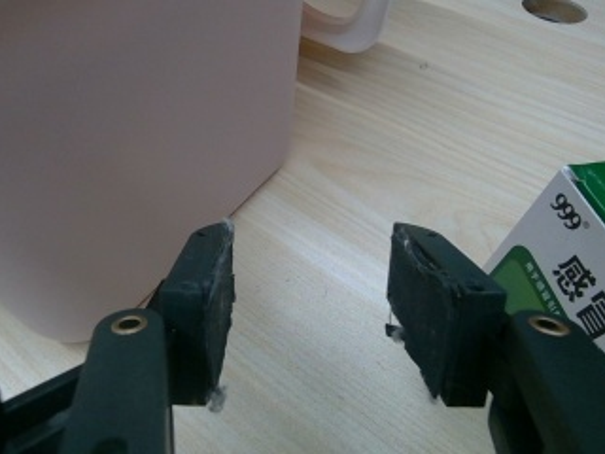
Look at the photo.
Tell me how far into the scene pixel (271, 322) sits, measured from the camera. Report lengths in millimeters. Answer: I'd estimate 167 millimeters.
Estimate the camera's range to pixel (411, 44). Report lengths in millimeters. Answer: Around 302 millimeters.
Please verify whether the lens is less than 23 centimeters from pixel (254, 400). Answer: yep
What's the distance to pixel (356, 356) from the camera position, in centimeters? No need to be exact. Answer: Its depth is about 16 centimeters.
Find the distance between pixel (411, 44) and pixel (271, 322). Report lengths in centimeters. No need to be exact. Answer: About 24 centimeters apart.
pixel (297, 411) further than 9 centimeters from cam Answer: yep
